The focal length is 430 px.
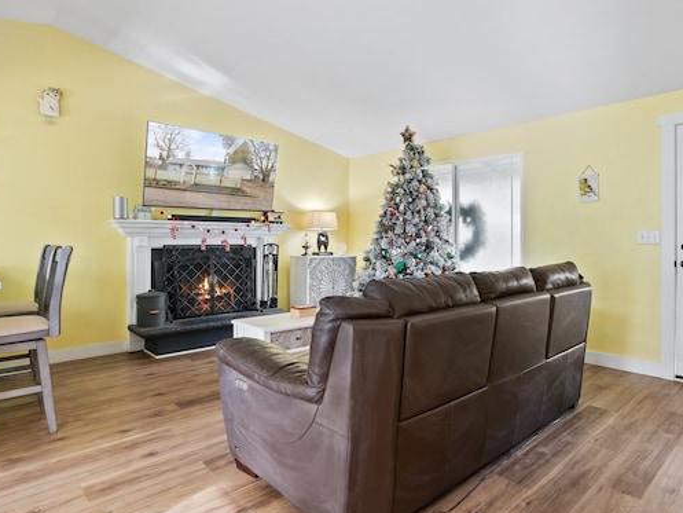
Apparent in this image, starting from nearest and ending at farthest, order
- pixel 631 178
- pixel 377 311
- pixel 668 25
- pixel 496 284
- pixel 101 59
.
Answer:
1. pixel 377 311
2. pixel 496 284
3. pixel 668 25
4. pixel 631 178
5. pixel 101 59

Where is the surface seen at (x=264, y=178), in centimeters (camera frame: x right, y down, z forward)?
(-92, -96, 541)

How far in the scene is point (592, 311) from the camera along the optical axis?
150 inches

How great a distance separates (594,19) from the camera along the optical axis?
107 inches

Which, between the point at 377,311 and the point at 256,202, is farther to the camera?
the point at 256,202

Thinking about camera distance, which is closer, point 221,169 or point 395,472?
point 395,472

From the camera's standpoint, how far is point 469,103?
163 inches

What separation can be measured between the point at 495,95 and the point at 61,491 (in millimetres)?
4117

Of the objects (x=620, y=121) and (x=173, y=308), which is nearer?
(x=620, y=121)

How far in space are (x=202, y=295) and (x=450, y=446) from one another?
12.2ft

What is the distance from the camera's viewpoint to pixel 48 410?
2.66 meters

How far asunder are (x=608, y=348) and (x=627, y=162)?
165 cm

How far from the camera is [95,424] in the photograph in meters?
2.80

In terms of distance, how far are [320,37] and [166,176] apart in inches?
87.2

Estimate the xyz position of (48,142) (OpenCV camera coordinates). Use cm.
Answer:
(-261, -103, 413)

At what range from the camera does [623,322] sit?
11.8 feet

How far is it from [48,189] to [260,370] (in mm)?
3432

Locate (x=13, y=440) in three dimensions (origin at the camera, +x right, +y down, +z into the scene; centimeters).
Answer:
(-182, 103, 261)

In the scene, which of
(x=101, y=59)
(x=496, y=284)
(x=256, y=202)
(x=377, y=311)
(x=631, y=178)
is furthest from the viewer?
(x=256, y=202)

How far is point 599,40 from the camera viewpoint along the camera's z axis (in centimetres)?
291

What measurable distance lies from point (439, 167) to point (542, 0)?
97.3 inches

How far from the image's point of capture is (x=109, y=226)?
4474mm

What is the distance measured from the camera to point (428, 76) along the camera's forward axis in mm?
3834
